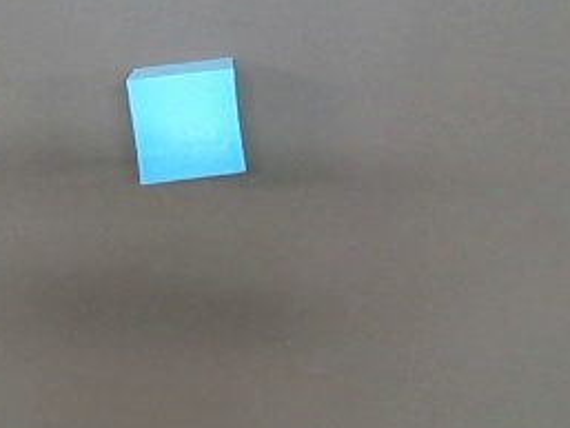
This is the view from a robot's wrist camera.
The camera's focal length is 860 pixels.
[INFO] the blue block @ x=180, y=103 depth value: 48 centimeters.
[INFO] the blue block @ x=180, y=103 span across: 6 centimeters.
